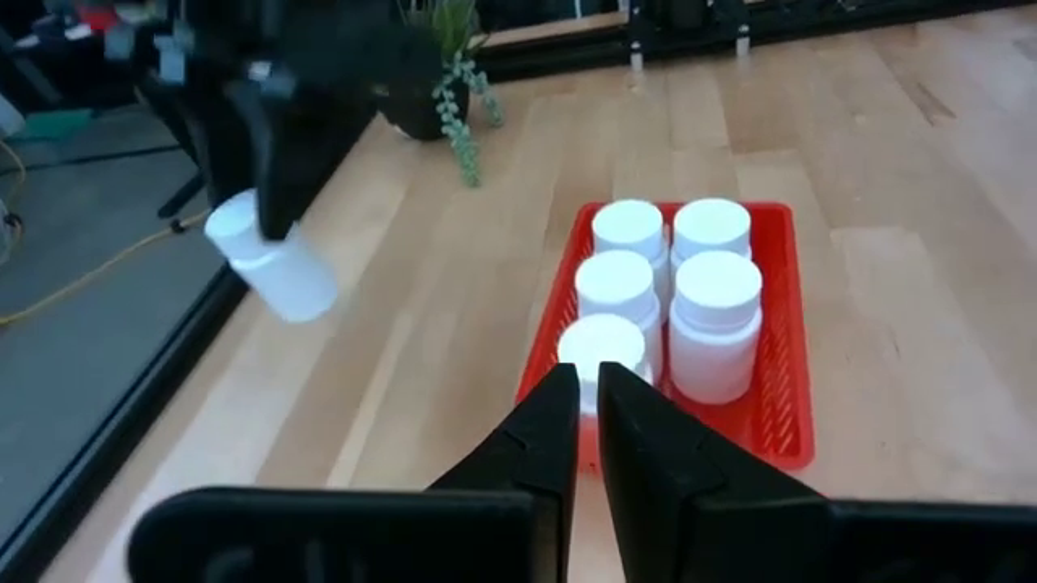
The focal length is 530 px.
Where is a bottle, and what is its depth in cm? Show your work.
Pixel: (279, 266)
Endpoints: (221, 205), (323, 311)
Size in the image = √((323 - 221)² + (311 - 205)²) = 147 px
True size ≈ 7.9 cm
Depth = focal length · true size / size in the image = 530 · 7.9 / 147 = 28.5 cm
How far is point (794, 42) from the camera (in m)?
0.530
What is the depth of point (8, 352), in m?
1.932
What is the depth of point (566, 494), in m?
0.067
